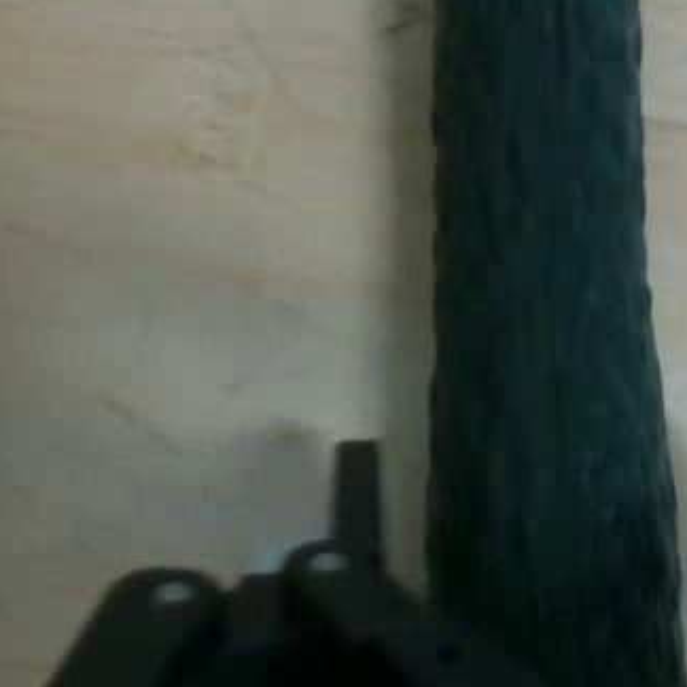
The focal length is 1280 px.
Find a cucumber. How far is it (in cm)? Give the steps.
Location: (550, 531)
Edge pixels: (436, 273), (645, 261)
Size in pixels = √((645 − 436)² + (273 − 261)²) = 209 px
Actual size ≈ 3.3 cm
Distance from the camera = focal length × actual size ÷ size in pixels = 1280 × 3.3 ÷ 209 = 20.2 cm
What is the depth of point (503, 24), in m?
0.208
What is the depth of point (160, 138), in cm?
22.0
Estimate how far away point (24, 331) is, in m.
0.208
